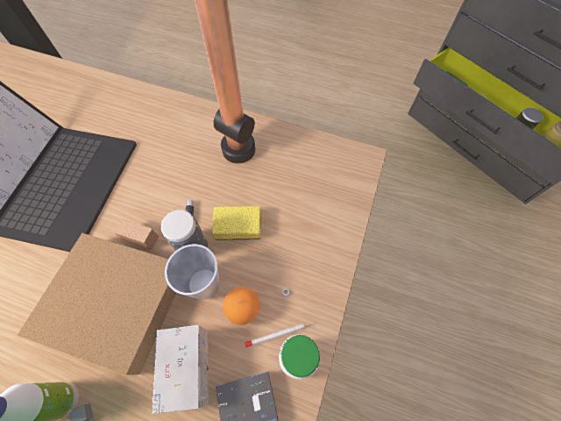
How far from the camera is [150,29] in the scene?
205.3 cm

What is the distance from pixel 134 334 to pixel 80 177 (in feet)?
1.377

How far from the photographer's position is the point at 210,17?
1.555ft

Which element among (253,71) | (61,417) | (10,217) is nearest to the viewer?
(61,417)

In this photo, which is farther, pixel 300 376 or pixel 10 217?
pixel 10 217

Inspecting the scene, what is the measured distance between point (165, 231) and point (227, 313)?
0.612 ft

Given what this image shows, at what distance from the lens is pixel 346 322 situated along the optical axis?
1.228 metres

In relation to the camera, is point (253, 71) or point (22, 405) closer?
point (22, 405)

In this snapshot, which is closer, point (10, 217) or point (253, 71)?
point (10, 217)

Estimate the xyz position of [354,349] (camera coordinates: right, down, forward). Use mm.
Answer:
(278, 522, 1184)

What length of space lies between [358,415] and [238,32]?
7.073 feet

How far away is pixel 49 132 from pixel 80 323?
512 mm

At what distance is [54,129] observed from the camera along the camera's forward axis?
80.0 centimetres

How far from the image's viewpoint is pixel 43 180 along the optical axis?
2.438 feet

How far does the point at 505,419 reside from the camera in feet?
3.560

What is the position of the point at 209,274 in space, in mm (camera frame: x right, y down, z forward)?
(-146, 133, 651)

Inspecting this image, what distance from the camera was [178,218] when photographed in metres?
0.580

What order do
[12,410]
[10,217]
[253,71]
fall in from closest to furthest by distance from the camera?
[12,410] < [10,217] < [253,71]

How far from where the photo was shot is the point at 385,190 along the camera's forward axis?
1.502 metres

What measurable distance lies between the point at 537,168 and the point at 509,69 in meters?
0.385

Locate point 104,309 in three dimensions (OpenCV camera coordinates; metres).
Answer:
(-0.315, 0.177, 0.565)

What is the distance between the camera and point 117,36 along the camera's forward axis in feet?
6.622

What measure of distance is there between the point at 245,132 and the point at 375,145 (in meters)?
1.093
